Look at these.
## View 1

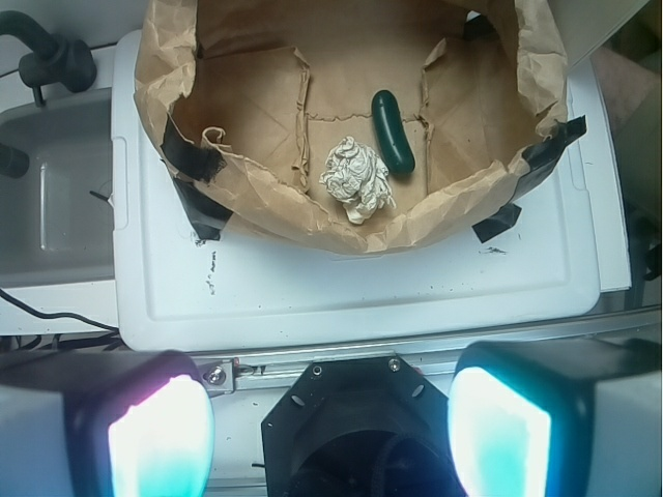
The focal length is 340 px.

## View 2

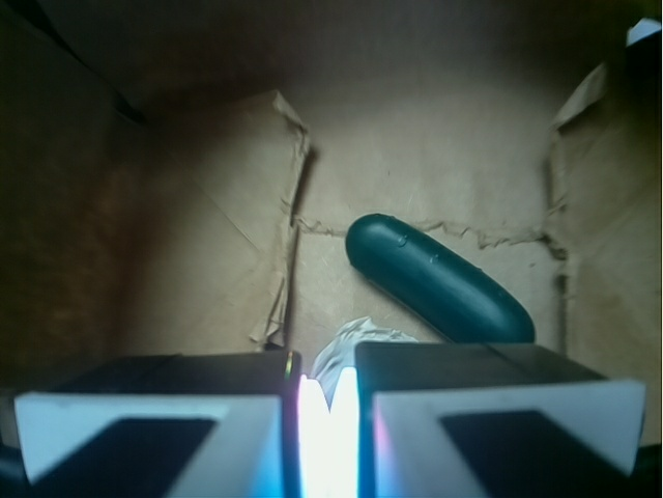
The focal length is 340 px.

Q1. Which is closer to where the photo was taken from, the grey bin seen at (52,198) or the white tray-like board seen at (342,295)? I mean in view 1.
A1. I'd say the white tray-like board.

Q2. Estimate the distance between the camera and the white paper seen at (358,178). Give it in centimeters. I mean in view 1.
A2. Roughly 24.6 cm.

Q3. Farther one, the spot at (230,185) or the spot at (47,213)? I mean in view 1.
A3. The farther one is the spot at (47,213).

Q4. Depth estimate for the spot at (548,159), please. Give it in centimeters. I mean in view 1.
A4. 15.7 cm, roughly.

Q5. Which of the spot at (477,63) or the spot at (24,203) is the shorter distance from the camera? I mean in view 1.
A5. the spot at (477,63)

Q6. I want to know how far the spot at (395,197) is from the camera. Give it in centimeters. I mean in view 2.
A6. Approximately 14.3 cm.

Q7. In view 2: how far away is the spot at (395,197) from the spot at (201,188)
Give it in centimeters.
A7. Roughly 9.0 cm in a straight line.

